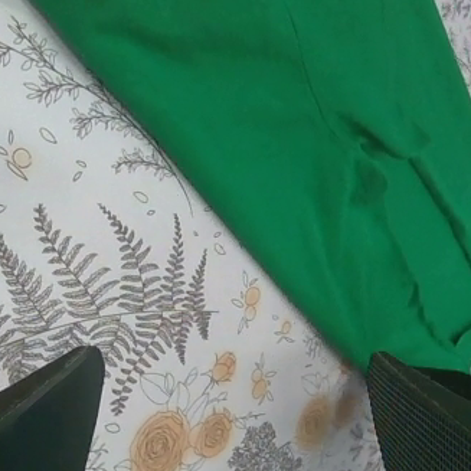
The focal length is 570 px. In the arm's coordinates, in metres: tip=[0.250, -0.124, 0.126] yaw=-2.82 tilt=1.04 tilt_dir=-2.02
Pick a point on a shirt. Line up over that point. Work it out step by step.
Shirt: at (275, 102)
Going straight down, the gripper lands at: (15, 299)
Gap right in the image ≈ 0.144 m
Gap up in the image ≈ 0.085 m
Image right, in the arm's axes = (cos(yaw), sin(yaw)) = (cos(-2.82), sin(-2.82)) = (-0.949, -0.316)
Image up, in the arm's axes = (-sin(yaw), cos(yaw)) = (0.316, -0.949)
Move = gap right · image right + gap up · image up = 0.144 · (-0.949, -0.316) + 0.085 · (0.316, -0.949) = (-0.110, -0.126) m
Goal = tip + move = (0.250, -0.124) + (-0.110, -0.126) = (0.140, -0.250) m
Length of the move = √((-0.110)² + (-0.126)²) = 0.167 m
Lined up already (within 0.02 m)? 0.167 ≥ 0.02, so no
